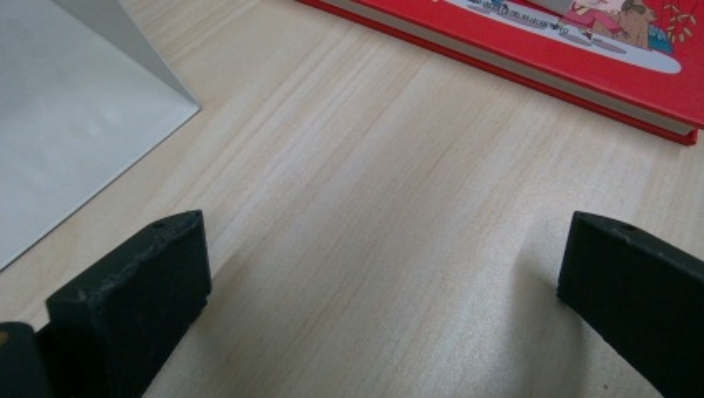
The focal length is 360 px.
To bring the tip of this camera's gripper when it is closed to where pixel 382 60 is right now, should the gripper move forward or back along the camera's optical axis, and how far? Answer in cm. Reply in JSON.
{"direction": "forward", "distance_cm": 2.0}

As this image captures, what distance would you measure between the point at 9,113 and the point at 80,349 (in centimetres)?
11.4

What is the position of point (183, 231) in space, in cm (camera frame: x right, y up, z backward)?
(-3.4, -0.6, -7.2)

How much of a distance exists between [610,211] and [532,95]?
4.7 cm

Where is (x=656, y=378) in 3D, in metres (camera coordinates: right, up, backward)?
(0.054, -0.032, -0.064)

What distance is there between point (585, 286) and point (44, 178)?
15.1cm

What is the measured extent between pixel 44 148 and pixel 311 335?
105 millimetres

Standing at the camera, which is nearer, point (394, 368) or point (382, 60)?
point (394, 368)

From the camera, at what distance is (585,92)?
0.12 metres

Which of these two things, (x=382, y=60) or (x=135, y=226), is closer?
(x=135, y=226)

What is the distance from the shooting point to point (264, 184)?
0.11m

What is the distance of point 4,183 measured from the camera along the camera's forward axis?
109 millimetres

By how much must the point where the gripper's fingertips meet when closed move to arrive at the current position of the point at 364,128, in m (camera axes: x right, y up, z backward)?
(-0.005, 0.031, -0.006)

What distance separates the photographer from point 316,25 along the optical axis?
0.14 m

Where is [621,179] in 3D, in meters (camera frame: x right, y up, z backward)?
(0.084, 0.006, -0.111)

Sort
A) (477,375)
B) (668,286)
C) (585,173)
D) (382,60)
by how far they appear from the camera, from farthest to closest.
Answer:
(382,60) → (585,173) → (477,375) → (668,286)

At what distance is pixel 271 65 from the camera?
0.13m

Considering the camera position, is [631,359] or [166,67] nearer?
[631,359]

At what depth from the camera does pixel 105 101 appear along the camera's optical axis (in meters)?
0.12

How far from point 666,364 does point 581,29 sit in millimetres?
114

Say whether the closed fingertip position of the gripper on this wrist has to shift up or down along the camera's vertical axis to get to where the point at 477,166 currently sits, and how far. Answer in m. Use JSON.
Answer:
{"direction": "up", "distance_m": 0.018}

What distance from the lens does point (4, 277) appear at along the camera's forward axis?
3.82 inches

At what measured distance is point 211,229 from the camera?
0.340 feet

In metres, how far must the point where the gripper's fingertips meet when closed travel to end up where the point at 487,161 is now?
0.04

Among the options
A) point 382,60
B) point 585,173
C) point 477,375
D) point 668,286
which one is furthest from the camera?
point 382,60

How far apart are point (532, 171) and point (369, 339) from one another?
7.2 cm

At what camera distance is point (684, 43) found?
0.12 meters
